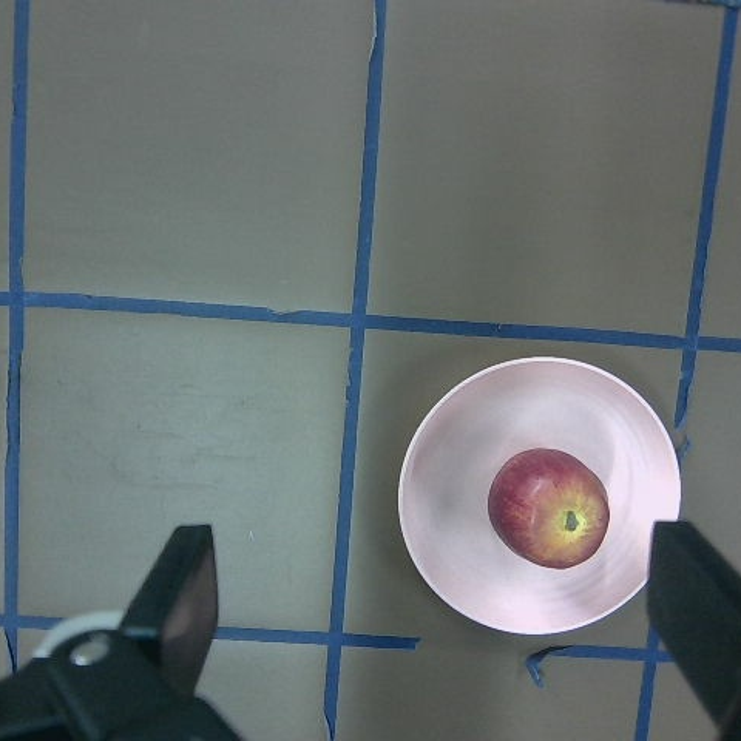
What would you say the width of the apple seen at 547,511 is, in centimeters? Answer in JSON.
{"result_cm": 7.8}
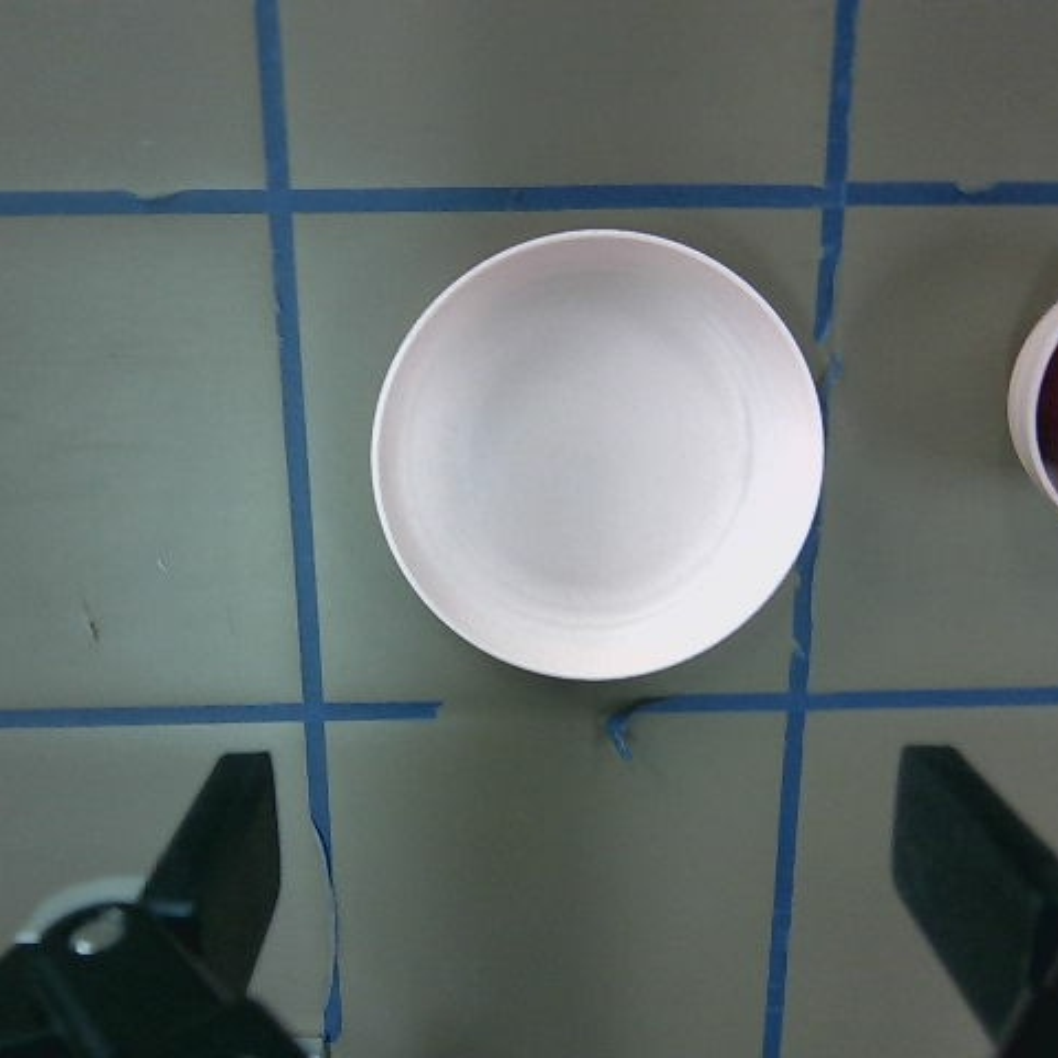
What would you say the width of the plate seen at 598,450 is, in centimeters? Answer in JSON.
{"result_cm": 19.7}
